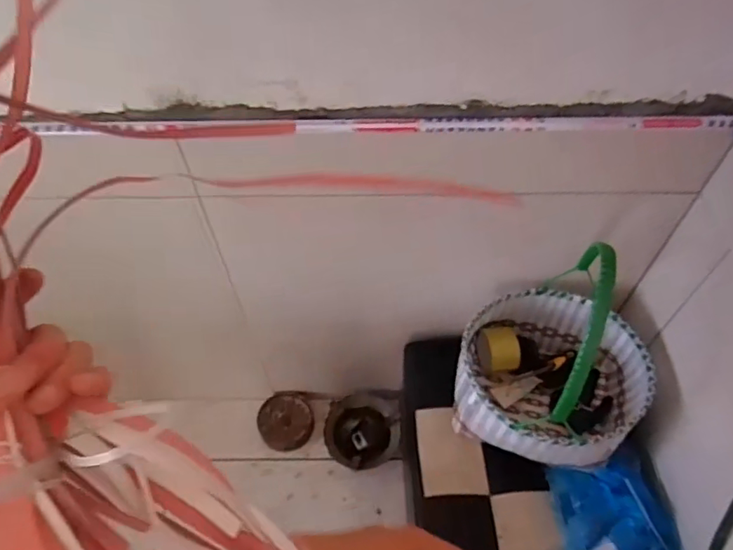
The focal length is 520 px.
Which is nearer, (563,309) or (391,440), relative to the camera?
(563,309)

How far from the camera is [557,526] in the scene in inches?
35.89

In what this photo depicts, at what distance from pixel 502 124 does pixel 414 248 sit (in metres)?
0.520

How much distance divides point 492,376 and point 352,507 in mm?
520

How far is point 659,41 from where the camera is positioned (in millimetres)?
712

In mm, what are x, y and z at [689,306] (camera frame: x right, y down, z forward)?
(537, 52, 866)

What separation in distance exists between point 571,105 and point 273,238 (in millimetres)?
700

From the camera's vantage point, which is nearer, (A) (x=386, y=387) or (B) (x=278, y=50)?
(B) (x=278, y=50)

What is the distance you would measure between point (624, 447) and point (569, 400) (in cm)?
32.8

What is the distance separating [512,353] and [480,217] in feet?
0.973

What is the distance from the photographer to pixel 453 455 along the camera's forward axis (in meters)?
0.995

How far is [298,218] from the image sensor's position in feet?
3.916

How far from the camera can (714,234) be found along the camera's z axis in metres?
0.805

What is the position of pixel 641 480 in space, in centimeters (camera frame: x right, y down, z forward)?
(48.8, 36.6, 92.8)

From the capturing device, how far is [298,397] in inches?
55.50

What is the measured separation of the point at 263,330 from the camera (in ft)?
4.289

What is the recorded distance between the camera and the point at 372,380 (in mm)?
1375

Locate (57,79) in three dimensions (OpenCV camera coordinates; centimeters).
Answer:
(-41.9, -26.5, 71.5)

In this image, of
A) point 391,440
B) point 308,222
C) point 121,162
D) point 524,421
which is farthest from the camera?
point 391,440

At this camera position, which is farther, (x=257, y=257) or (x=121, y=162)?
(x=257, y=257)

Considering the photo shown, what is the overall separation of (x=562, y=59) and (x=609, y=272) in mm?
306

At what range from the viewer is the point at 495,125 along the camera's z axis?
2.412ft

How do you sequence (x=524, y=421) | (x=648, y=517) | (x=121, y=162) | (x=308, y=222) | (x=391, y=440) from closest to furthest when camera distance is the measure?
1. (x=121, y=162)
2. (x=648, y=517)
3. (x=524, y=421)
4. (x=308, y=222)
5. (x=391, y=440)
